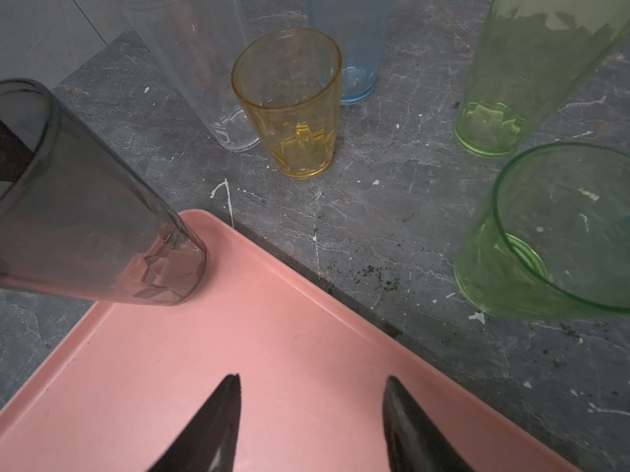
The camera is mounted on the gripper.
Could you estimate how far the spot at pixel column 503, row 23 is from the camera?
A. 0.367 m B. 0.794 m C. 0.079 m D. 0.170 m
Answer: D
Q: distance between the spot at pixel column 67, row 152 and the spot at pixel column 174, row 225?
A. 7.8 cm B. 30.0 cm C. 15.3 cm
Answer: A
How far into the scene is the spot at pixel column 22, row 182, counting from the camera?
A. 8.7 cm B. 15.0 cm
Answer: A
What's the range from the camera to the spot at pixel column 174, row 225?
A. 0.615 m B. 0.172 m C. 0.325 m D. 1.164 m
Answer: B
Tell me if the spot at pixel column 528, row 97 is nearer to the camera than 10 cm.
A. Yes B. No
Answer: B
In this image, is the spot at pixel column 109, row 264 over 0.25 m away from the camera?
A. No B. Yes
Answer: A
